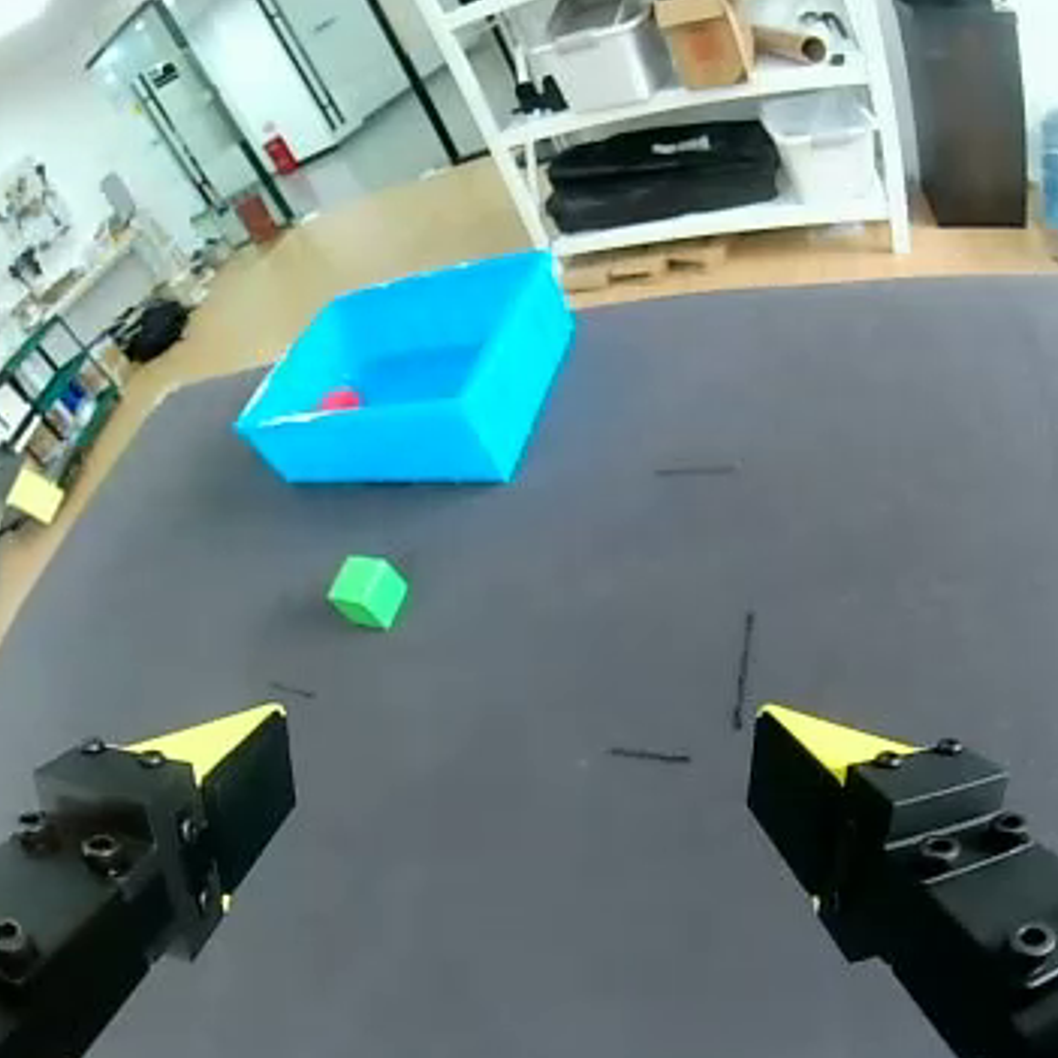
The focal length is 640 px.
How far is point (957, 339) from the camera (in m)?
0.339
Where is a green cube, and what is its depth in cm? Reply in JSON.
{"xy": [363, 589], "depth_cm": 35.3}
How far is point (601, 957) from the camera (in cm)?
20.5
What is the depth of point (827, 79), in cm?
122.4
